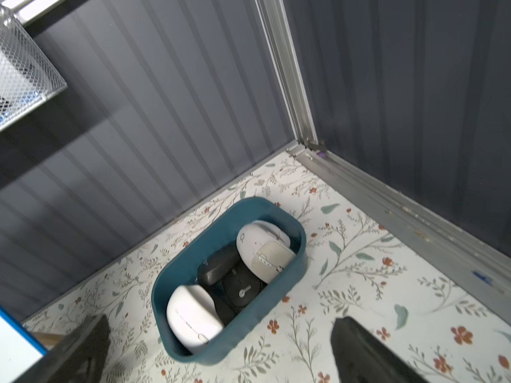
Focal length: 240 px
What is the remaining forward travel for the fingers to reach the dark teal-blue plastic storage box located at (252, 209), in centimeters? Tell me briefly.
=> Looks like 31.8 centimeters.
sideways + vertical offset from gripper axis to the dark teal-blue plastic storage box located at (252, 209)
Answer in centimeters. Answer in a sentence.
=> It's 5.0 centimeters right and 13.0 centimeters down.
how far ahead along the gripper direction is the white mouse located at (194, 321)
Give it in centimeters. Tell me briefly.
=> 15.6 centimeters ahead.
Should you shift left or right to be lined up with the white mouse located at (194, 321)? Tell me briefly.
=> Left, that's it.
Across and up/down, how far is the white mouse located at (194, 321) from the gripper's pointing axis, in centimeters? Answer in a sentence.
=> It's 4.2 centimeters left and 20.5 centimeters down.
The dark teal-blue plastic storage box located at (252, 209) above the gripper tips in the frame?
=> Yes.
